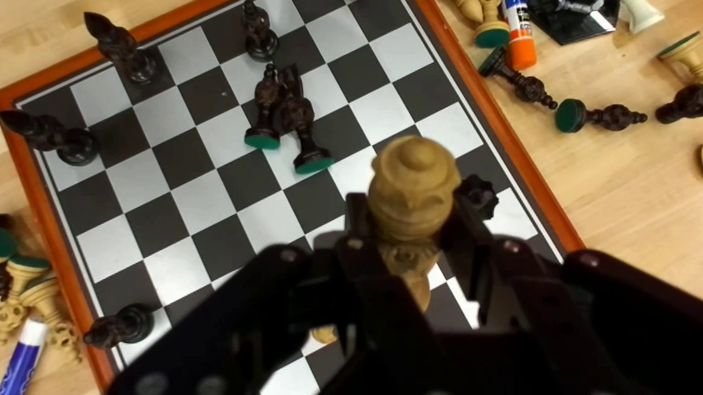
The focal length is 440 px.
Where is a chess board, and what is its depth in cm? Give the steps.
Position in the image: (160, 217)
Edges: (46, 248), (484, 87)
Span in the image = √((484 - 46)² + (248 - 87)²) = 467 px
Actual span ≈ 37.6 cm
Distance = focal length × actual span / span in the image = 440 × 37.6 / 467 = 35.4 cm
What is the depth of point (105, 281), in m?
0.339
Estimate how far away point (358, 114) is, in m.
0.361
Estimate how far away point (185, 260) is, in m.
0.342
